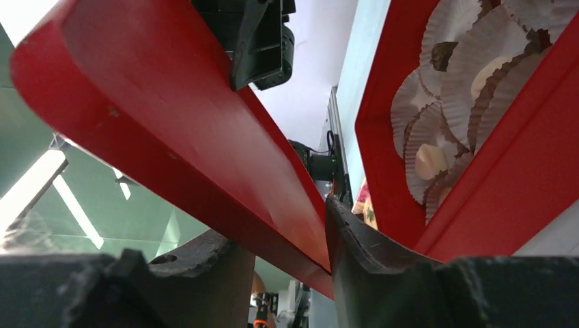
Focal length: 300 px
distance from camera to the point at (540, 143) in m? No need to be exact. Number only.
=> 0.12
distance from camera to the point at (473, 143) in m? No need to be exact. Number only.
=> 0.21
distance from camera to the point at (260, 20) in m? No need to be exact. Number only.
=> 0.24
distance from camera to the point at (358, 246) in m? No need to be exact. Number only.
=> 0.08
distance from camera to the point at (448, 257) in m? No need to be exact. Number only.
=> 0.18
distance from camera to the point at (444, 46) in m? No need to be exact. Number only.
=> 0.26
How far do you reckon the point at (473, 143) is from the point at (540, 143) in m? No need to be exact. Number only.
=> 0.09
